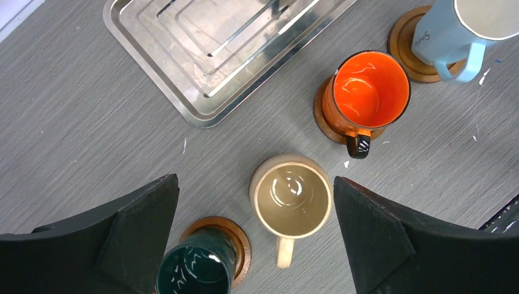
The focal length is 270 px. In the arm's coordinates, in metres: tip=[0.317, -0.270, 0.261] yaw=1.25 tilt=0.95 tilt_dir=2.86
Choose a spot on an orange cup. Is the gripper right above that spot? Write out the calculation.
Orange cup: at (366, 95)
Going straight down, the gripper lands at: (264, 175)
Gap right in the picture ~ 0.143 m
Gap up in the picture ~ 0.112 m
Picture right, in the arm's axes = (cos(yaw), sin(yaw)) = (cos(1.25), sin(1.25)) = (0.315, 0.949)
Picture up, in the arm's axes = (-sin(yaw), cos(yaw)) = (-0.949, 0.315)
Move = gap right * picture right + gap up * picture up = 0.143 * (0.315, 0.949) + 0.112 * (-0.949, 0.315) = (-0.061, 0.171) m
New position = tip + move = (0.317, -0.270) + (-0.061, 0.171) = (0.256, -0.099) m
Length of the move = sqrt((-0.061)**2 + 0.171**2) = 0.182 m
Lined up (within 0.02 m)? 0.182 >= 0.02, so no
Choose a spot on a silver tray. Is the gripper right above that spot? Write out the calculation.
Silver tray: at (210, 46)
Going straight down, the gripper lands at: (264, 175)
Gap right in the picture ~ -0.086 m
Gap up in the picture ~ 0.194 m
Picture right, in the arm's axes = (cos(yaw), sin(yaw)) = (cos(1.25), sin(1.25)) = (0.315, 0.949)
Picture up, in the arm's axes = (-sin(yaw), cos(yaw)) = (-0.949, 0.315)
Move = gap right * picture right + gap up * picture up = -0.086 * (0.315, 0.949) + 0.194 * (-0.949, 0.315) = (-0.211, -0.021) m
New position = tip + move = (0.317, -0.270) + (-0.211, -0.021) = (0.106, -0.291) m
Length of the move = sqrt((-0.211)**2 + (-0.021)**2) = 0.212 m
Lined up (within 0.02 m)? 0.212 >= 0.02, so no
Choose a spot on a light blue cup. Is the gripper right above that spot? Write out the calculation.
Light blue cup: at (464, 26)
Going straight down, the gripper lands at: (264, 175)
Gap right in the picture ~ 0.205 m
Gap up in the picture ~ 0.151 m
Picture right, in the arm's axes = (cos(yaw), sin(yaw)) = (cos(1.25), sin(1.25)) = (0.315, 0.949)
Picture up, in the arm's axes = (-sin(yaw), cos(yaw)) = (-0.949, 0.315)
Move = gap right * picture right + gap up * picture up = 0.205 * (0.315, 0.949) + 0.151 * (-0.949, 0.315) = (-0.079, 0.242) m
New position = tip + move = (0.317, -0.270) + (-0.079, 0.242) = (0.238, -0.028) m
Length of the move = sqrt((-0.079)**2 + 0.242**2) = 0.255 m
Lined up (within 0.02 m)? 0.255 >= 0.02, so no
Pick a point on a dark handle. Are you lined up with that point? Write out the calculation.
Dark handle: at (357, 143)
Going straight down, the gripper lands at: (264, 175)
Gap right in the picture ~ 0.108 m
Gap up in the picture ~ 0.036 m
Picture right, in the arm's axes = (cos(yaw), sin(yaw)) = (cos(1.25), sin(1.25)) = (0.315, 0.949)
Picture up, in the arm's axes = (-sin(yaw), cos(yaw)) = (-0.949, 0.315)
Move = gap right * picture right + gap up * picture up = 0.108 * (0.315, 0.949) + 0.036 * (-0.949, 0.315) = (0.000, 0.114) m
New position = tip + move = (0.317, -0.270) + (0.000, 0.114) = (0.317, -0.156) m
Length of the move = sqrt(0.000**2 + 0.114**2) = 0.114 m
Lined up (within 0.02 m)? 0.114 >= 0.02, so no
